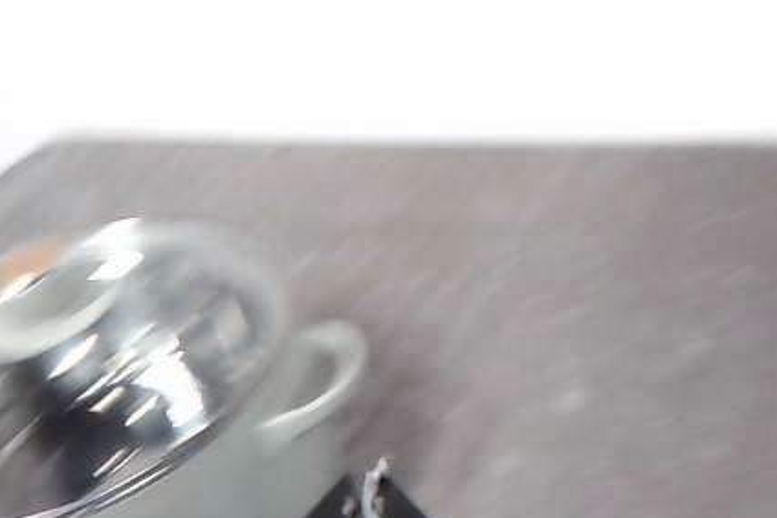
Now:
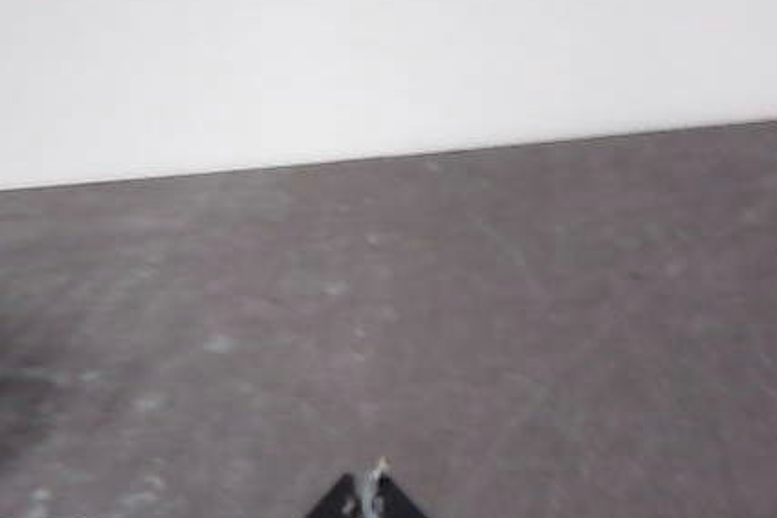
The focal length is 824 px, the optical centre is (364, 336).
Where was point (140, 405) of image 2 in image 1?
[501, 462]
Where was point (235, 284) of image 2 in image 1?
[590, 318]
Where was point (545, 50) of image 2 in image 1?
out of view
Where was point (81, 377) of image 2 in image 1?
[445, 413]
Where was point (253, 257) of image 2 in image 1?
[609, 282]
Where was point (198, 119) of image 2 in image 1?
[560, 92]
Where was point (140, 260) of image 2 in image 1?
[495, 265]
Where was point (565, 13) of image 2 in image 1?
out of view
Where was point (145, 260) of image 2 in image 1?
[500, 266]
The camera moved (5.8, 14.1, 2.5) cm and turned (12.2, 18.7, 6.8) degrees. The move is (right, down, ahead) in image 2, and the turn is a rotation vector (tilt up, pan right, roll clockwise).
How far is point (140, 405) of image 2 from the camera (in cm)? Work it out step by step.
In image 1: (501, 462)
Lens distortion: small
Corrected for the turn = (501, 462) rotated by (-12.2, -18.7, -6.8) degrees = (255, 649)
Disparity in y = 649 - 405 = 244 px
Pixels from centre = 649 - 336 = 313 px
Depth = (focal length × move down - pixels from centre × move ahead) / disparity = (824 × 14.1 - 313 × 2.5) / 244 = (11618.4 - 782.5) / 244 = 10835.9 / 244 = 44.4 cm
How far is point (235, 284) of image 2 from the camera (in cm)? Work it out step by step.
In image 1: (590, 318)
Lens distortion: small
Corrected for the turn = (590, 318) rotated by (-12.2, -18.7, -6.8) degrees = (323, 484)
Disparity in y = 484 - 284 = 200 px
Pixels from centre = 484 - 336 = 148 px
Depth = (focal length × move down - pixels from centre × move ahead) / disparity = (824 × 14.1 - 148 × 2.5) / 200 = (11618.4 - 370) / 200 = 11248.4 / 200 = 56.2 cm
